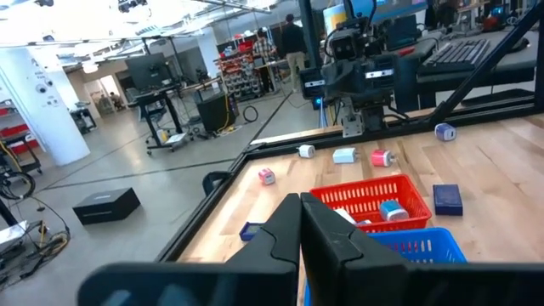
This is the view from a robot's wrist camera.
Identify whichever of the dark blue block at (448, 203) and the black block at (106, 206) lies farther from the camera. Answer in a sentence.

In this photo, of the dark blue block at (448, 203) and the black block at (106, 206), the more distant one is the black block.

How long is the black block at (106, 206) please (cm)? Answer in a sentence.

The longest measurement of the black block at (106, 206) is around 61.6cm.

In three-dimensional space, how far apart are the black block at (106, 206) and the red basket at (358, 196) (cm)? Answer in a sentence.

The distance of the black block at (106, 206) from the red basket at (358, 196) is about 280.4cm.

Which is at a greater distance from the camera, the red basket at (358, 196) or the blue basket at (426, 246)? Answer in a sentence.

In this photo, of the red basket at (358, 196) and the blue basket at (426, 246), the more distant one is the red basket.

